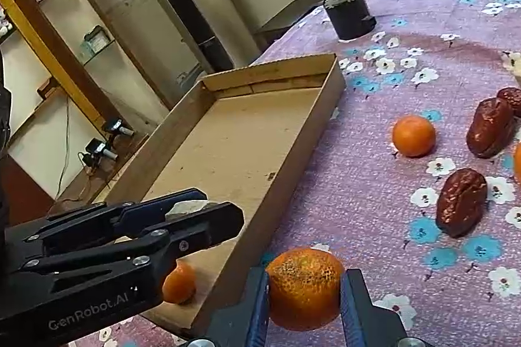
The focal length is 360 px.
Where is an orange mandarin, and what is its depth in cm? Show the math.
Pixel: (306, 296)
Edge pixels: (305, 247), (305, 331)
Apparent size = 331 − 247 = 84 px
True size ≈ 3.1 cm
Depth = focal length × true size / apparent size = 360 × 3.1 / 84 = 13.3 cm
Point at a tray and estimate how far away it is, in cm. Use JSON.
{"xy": [234, 146], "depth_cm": 38.3}
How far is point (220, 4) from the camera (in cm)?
184.1
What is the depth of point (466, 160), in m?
0.24
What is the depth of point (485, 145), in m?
0.23
